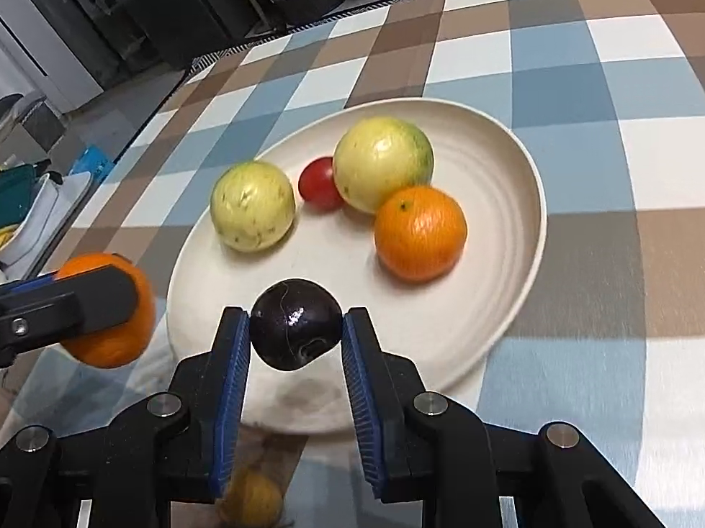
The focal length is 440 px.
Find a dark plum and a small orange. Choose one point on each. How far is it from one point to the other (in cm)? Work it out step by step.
Dark plum: pixel (295, 334), depth: about 11.4 cm
Small orange: pixel (420, 231), depth: about 17.5 cm
Gap across the image: about 5.6 cm
Depth gap = 17.5 - 11.4 = 6.1 cm
Distance = sqrt(gap across the image^2 + depth gap^2) = sqrt(5.6^2 + 6.1^2) = 8.3 cm
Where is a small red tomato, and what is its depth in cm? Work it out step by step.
Location: (320, 184)
Edge pixels: (311, 161), (325, 212)
Apparent span = sqrt((325 - 311)^2 + (212 - 161)^2) = 53 px
True span: about 3.0 cm
Distance from the camera = focal length * true span / apparent span = 440 * 3.0 / 53 = 24.9 cm
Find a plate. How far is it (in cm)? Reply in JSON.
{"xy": [488, 162], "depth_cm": 21.1}
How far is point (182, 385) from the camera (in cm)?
8.8
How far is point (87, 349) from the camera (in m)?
0.14
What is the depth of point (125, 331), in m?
0.14
